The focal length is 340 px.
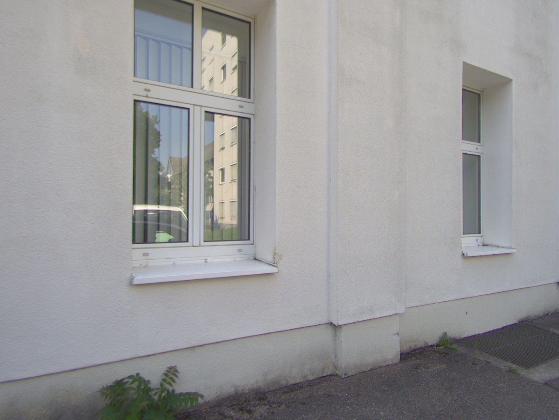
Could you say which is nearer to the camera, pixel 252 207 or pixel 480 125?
pixel 252 207

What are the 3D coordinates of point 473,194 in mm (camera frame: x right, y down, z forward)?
(2848, -217, 5108)

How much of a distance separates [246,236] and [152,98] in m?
1.42

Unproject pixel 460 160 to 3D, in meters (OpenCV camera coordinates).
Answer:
(2.81, -0.73, 5.40)

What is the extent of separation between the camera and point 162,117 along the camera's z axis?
133 inches

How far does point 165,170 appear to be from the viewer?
3.40 m

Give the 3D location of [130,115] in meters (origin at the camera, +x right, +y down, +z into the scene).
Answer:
(-1.32, -0.80, 3.01)

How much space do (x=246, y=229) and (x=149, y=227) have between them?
95 cm

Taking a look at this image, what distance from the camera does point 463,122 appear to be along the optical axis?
17.9 ft

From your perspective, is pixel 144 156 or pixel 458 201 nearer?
pixel 144 156

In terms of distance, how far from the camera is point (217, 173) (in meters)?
3.54

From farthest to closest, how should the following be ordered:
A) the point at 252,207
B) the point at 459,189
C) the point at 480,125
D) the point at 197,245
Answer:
the point at 459,189
the point at 480,125
the point at 252,207
the point at 197,245

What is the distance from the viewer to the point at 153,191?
10.9 feet

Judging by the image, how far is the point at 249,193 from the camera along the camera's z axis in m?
3.30

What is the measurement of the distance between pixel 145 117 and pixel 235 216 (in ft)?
4.28

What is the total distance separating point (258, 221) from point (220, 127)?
120 centimetres

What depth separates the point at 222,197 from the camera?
3762mm

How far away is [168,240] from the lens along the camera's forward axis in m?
3.31

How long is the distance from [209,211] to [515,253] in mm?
4401

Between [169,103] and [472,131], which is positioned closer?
[169,103]

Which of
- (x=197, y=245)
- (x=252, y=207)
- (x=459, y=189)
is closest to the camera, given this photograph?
(x=197, y=245)

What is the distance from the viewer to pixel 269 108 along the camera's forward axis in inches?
116

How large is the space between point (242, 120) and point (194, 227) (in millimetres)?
1124
